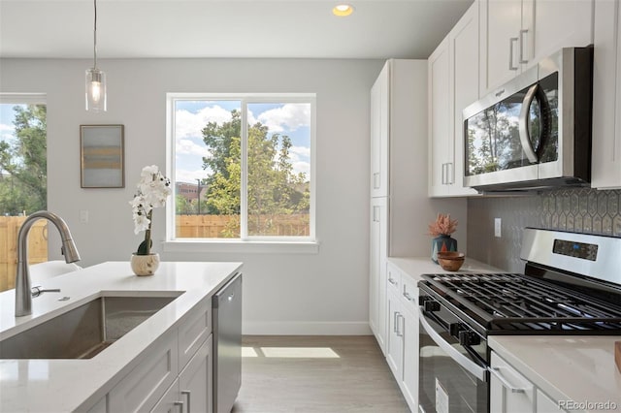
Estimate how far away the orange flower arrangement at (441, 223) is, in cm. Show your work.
Edge pixels: (428, 225), (457, 225)
Actual span: about 18.6 cm
Span in pixels = 457 - 428 = 29 px
Focal length: about 380 px
Distance from the camera = focal length * actual span / span in pixels = 380 * 18.6 / 29 = 243.7 cm
